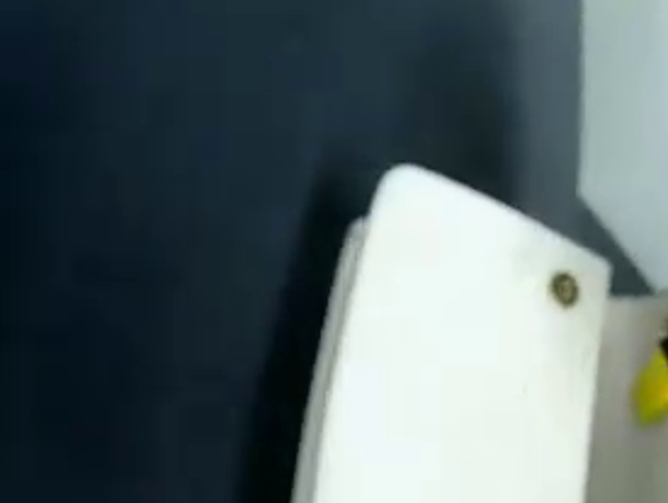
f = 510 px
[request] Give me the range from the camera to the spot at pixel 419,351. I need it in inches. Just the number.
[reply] 7.2
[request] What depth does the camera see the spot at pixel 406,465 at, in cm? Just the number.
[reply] 16.8
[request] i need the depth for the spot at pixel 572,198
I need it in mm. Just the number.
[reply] 459
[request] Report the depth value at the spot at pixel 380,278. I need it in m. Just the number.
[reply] 0.186
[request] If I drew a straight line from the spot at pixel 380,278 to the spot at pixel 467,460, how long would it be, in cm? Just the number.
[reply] 7.5
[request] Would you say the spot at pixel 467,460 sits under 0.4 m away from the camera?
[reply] yes
